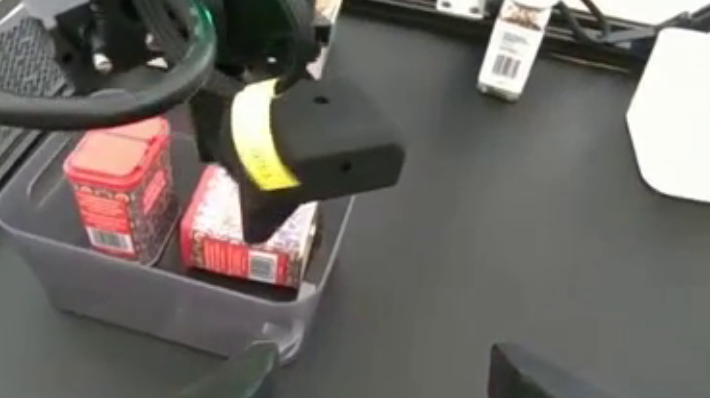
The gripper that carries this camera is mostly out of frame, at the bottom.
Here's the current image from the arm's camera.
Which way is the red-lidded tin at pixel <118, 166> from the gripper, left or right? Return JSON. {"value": "left"}
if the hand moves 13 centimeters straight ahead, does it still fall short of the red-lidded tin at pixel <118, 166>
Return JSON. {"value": true}
